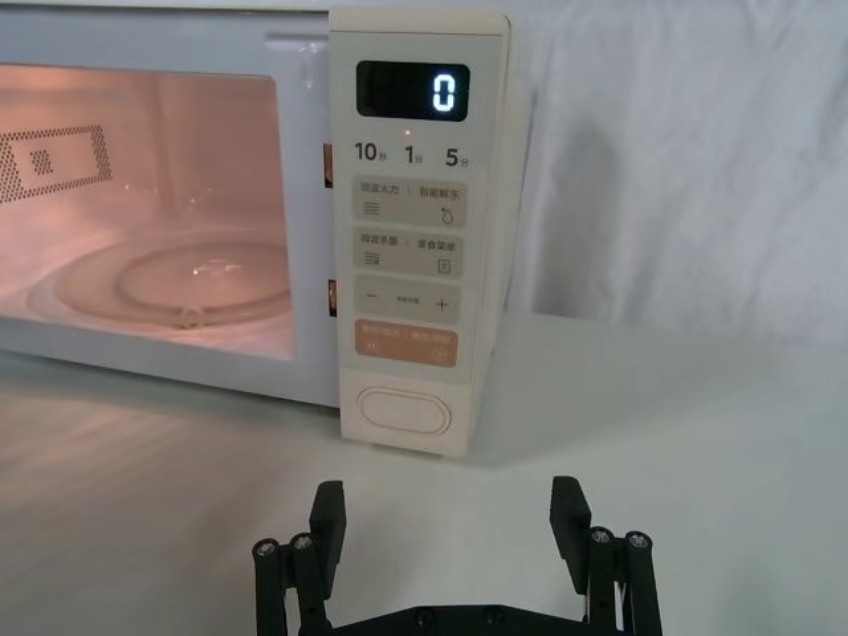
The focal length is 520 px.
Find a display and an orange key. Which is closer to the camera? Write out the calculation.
Display: pixel (412, 92), depth ≈ 23.7 cm
Orange key: pixel (404, 347), depth ≈ 29.5 cm
Depths: 23.7 < 29.5
Closer to the camera: display
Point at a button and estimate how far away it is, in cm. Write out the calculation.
Position in the image: (404, 411)
Opposite edges: (359, 403), (450, 418)
Size in the image = √((450 - 359)² + (418 - 403)²) = 92 px
Physical size ≈ 5.6 cm
Distance = focal length × physical size / size in the image = 520 × 5.6 / 92 = 31.7 cm
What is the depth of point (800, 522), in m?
0.304
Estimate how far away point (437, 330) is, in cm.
28.7
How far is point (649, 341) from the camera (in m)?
0.501
